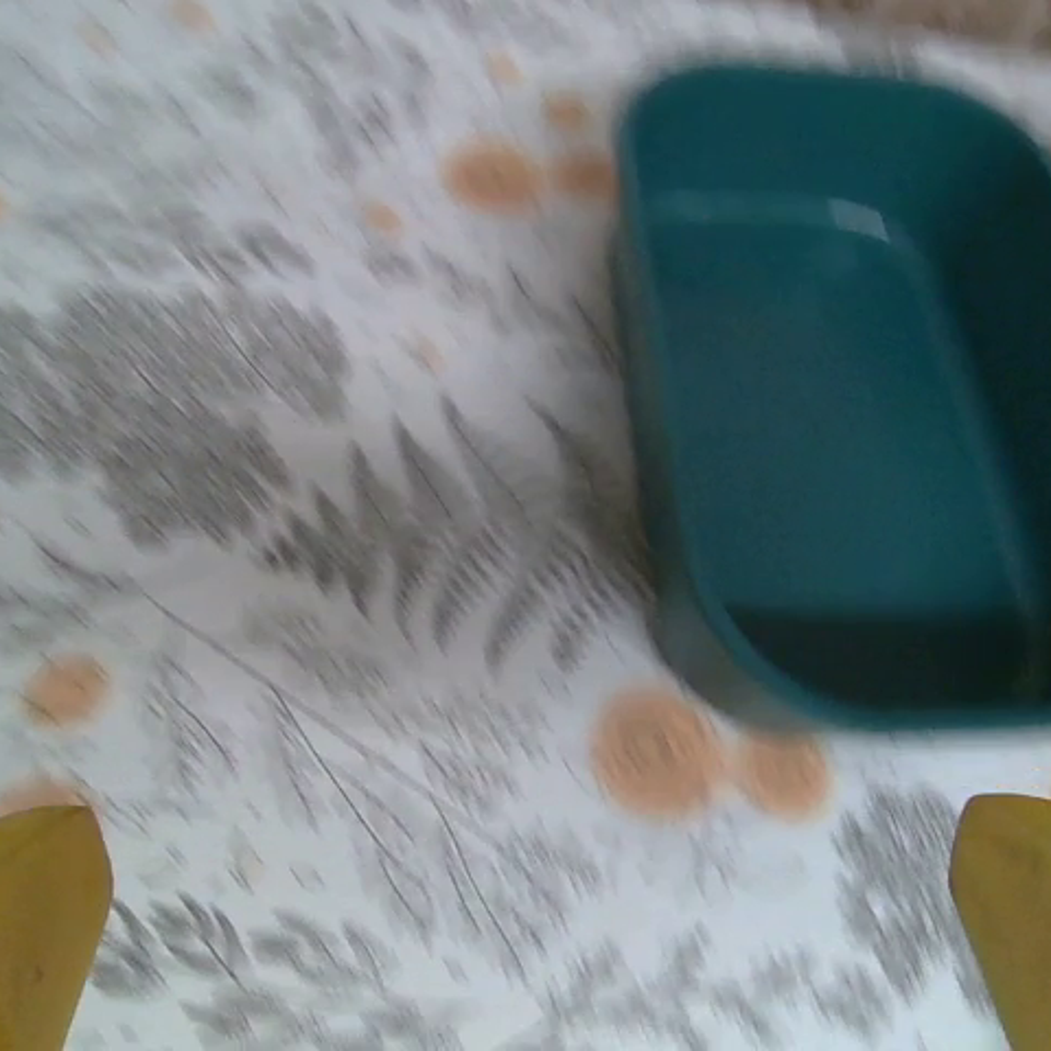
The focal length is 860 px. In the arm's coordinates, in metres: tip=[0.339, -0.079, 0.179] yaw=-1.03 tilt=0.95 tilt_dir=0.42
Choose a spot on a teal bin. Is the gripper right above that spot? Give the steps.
Teal bin: at (922, 498)
Where the gripper would land: (436, 925)
Gap right in the picture ≈ 0.171 m
Gap up in the picture ≈ 0.139 m
Picture right, in the arm's axes = (cos(yaw), sin(yaw)) = (cos(-1.03), sin(-1.03)) = (0.515, -0.857)
Picture up, in the arm's axes = (-sin(yaw), cos(yaw)) = (0.857, 0.515)
Move = gap right × picture right + gap up × picture up = 0.171 × (0.515, -0.857) + 0.139 × (0.857, 0.515) = (0.207, -0.075) m
Target = tip + move = (0.339, -0.079) + (0.207, -0.075) = (0.546, -0.154) m
Length of the move = √(0.207² + (-0.075)²) = 0.220 m
Lined up (within 0.02 m)? 0.220 ≥ 0.02, so no
